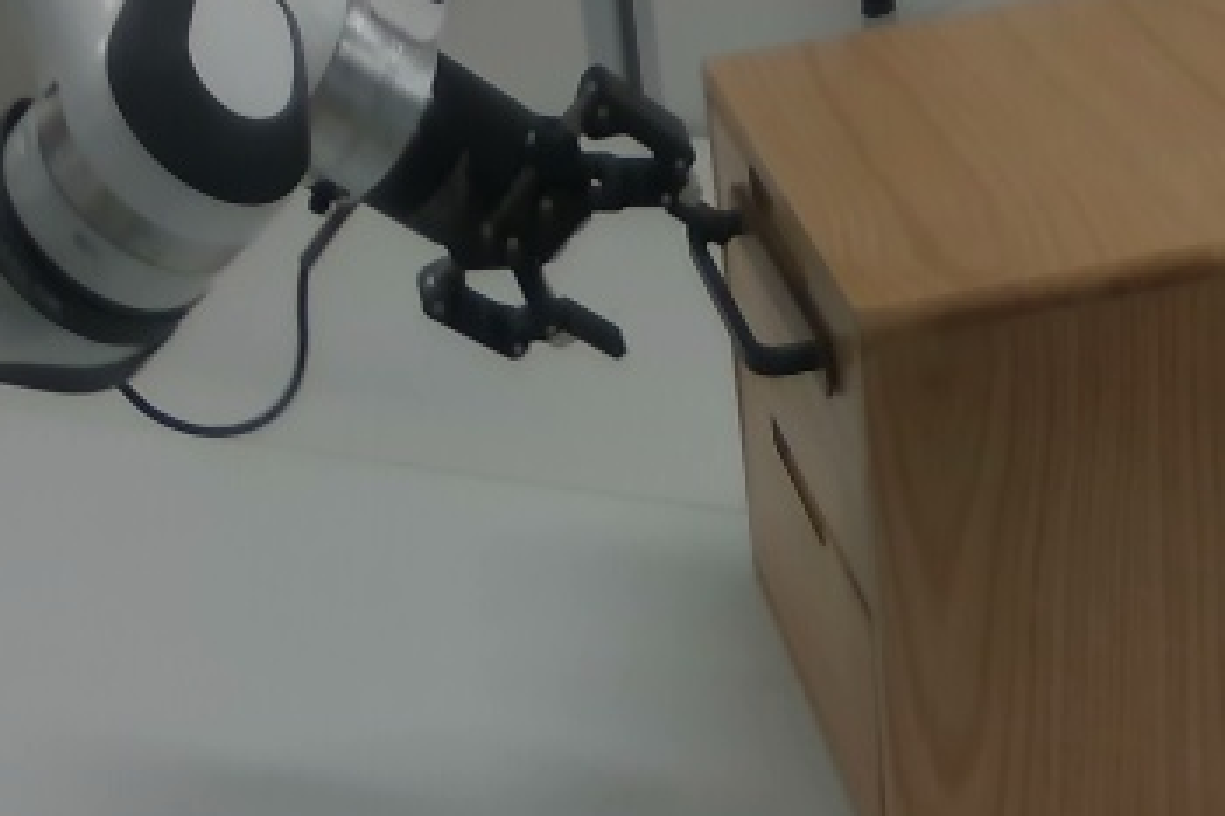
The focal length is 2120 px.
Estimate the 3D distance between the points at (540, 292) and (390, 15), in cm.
15.8
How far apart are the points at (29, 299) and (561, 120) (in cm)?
26.1
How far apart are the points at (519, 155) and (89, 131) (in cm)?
21.6
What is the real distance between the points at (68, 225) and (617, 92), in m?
0.267
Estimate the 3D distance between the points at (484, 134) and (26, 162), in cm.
20.7
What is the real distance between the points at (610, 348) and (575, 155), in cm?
11.2
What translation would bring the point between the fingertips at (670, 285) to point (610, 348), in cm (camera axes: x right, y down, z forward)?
-2.9, 3.0, 0.6
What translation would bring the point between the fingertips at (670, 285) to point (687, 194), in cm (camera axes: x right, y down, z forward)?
0.6, -3.6, -4.4
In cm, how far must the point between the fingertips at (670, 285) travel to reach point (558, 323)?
5.9
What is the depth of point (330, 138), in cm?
89.1
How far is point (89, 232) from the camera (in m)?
0.808
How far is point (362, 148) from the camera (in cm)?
89.7
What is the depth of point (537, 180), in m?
0.962
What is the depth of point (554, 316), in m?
1.016
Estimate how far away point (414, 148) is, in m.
0.922
